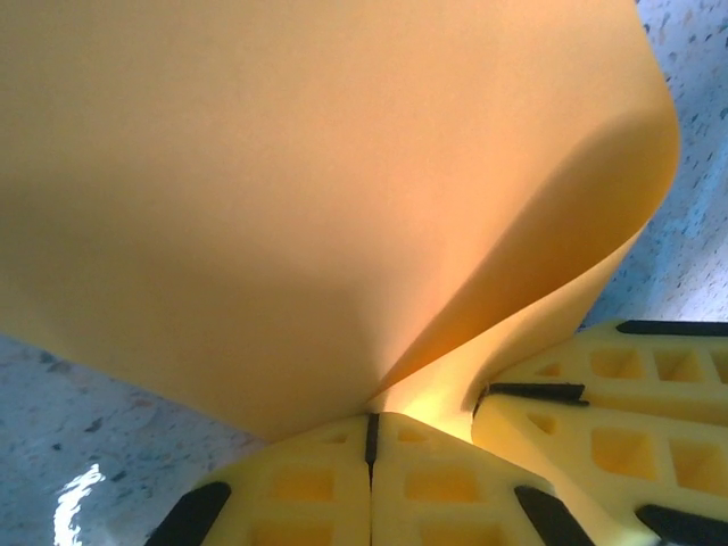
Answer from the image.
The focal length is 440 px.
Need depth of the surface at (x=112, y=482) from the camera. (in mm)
Estimated at 66 mm.
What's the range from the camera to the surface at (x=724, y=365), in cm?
Estimated at 9.5 cm.
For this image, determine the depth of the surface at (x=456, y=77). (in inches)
Roughly 2.5 in from the viewpoint.
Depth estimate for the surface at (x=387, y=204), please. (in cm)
Looks like 6.9 cm.
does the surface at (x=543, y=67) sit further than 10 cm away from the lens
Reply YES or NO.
NO
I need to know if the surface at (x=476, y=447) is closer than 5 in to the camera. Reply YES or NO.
YES
